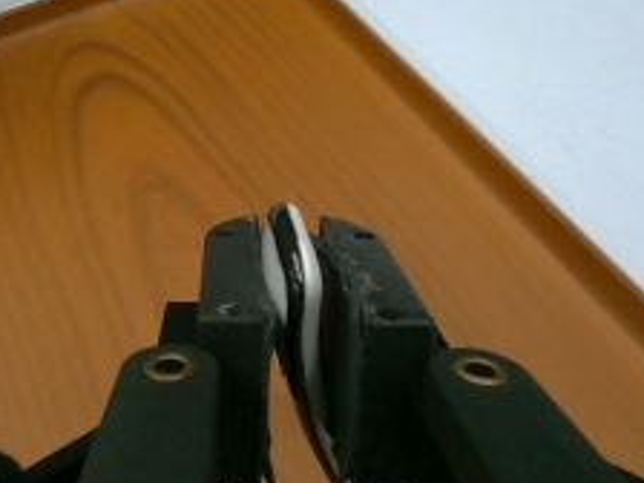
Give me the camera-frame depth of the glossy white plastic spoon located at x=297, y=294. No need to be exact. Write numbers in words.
eighty-eight millimetres

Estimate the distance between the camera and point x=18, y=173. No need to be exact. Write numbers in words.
two hundred forty-six millimetres

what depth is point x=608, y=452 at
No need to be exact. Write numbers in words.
one hundred ninety-four millimetres

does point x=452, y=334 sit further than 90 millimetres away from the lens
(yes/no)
yes

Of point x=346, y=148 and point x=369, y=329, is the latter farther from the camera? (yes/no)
no

